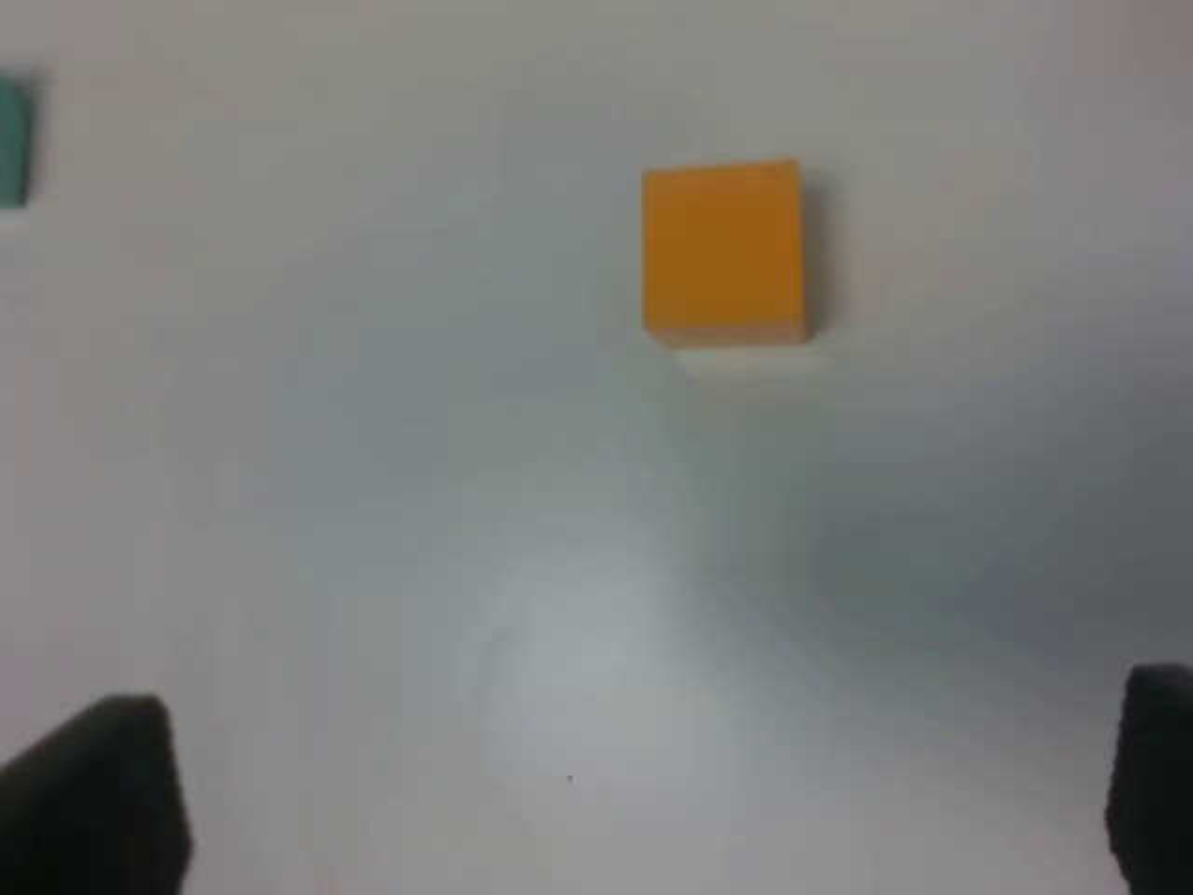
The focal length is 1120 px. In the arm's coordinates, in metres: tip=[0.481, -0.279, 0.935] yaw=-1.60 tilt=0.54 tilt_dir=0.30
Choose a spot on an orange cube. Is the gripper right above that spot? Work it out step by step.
Orange cube: at (722, 241)
Spot straight below the gripper: (746, 647)
Offset right in the picture ≈ -0.001 m
Offset up in the picture ≈ 0.105 m
Picture right, in the arm's axes = (cos(yaw), sin(yaw)) = (cos(-1.60), sin(-1.60)) = (-0.029, -1.000)
Picture up, in the arm's axes = (-sin(yaw), cos(yaw)) = (1.000, -0.029)
Move = offset right · picture right + offset up · picture up = -0.001 · (-0.029, -1.000) + 0.105 · (1.000, -0.029) = (0.105, -0.002) m
New position = tip + move = (0.481, -0.279) + (0.105, -0.002) = (0.586, -0.281) m
Length of the move = √(0.105² + (-0.002)²) = 0.105 m
Lined up (within 0.02 m)? 0.105 ≥ 0.02, so no
